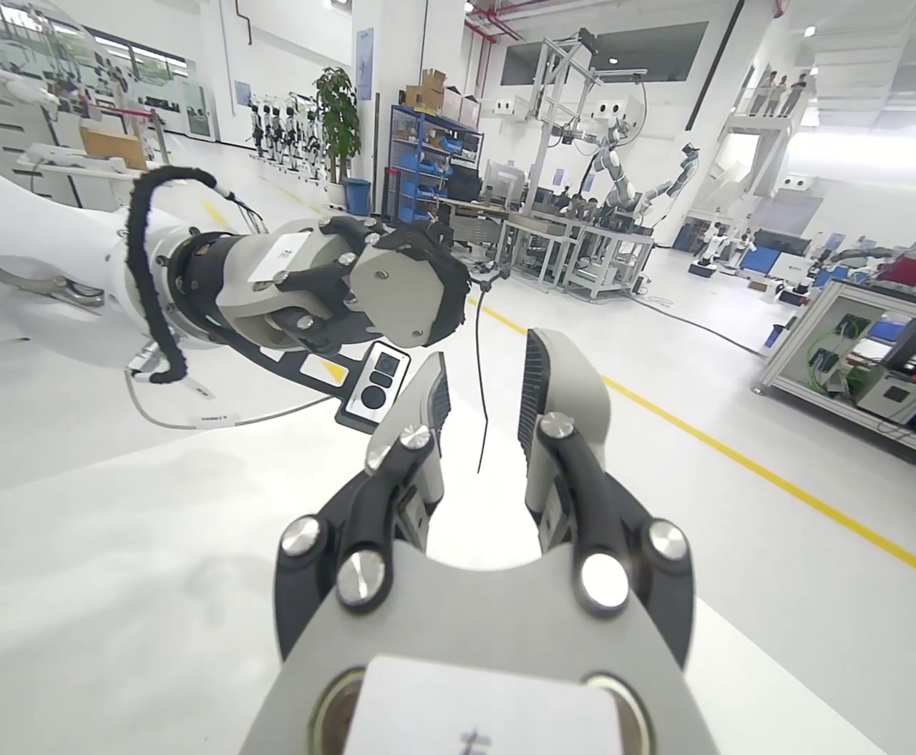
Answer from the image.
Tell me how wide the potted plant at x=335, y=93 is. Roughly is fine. 20 in
